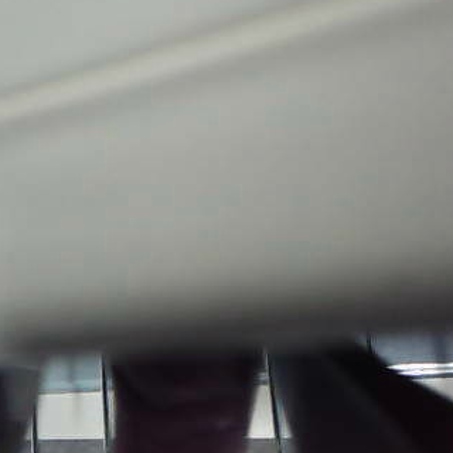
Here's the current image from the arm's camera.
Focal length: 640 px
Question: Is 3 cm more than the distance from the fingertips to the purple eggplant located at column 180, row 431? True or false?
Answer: false

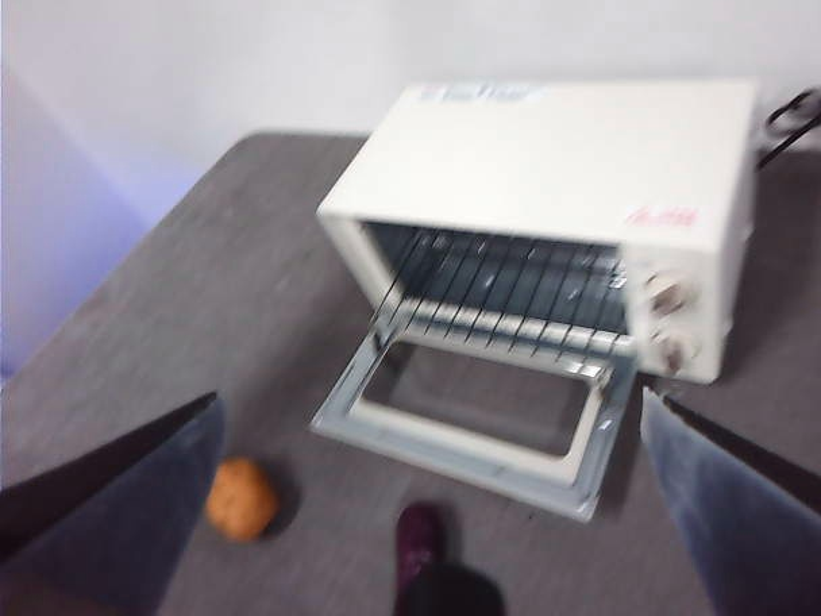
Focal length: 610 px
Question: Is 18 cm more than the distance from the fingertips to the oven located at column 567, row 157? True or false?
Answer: false

